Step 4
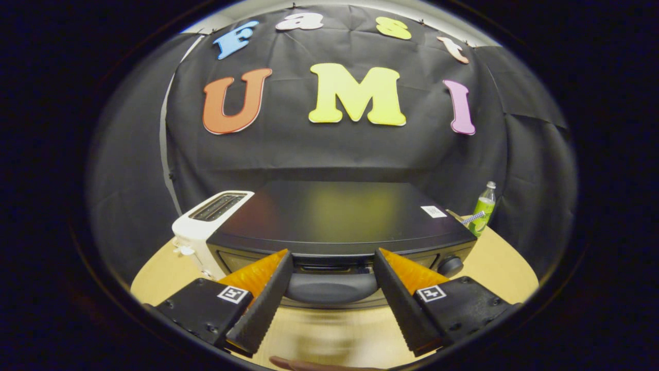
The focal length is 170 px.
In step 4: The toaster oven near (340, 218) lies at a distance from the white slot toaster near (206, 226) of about 21 cm.
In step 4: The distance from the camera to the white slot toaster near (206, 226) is 21 cm.
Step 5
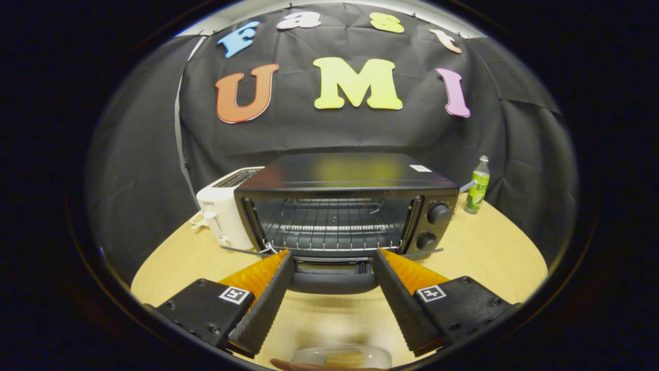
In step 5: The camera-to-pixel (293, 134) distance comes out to 58 cm.
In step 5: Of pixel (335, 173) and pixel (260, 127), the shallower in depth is pixel (335, 173).
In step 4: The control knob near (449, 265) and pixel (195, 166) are 82 cm apart.
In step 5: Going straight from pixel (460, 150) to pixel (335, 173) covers 70 cm.
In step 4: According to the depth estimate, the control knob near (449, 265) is 15 cm from the camera.
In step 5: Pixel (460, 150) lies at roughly 59 cm from the camera.
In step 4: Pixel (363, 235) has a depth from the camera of 17 cm.
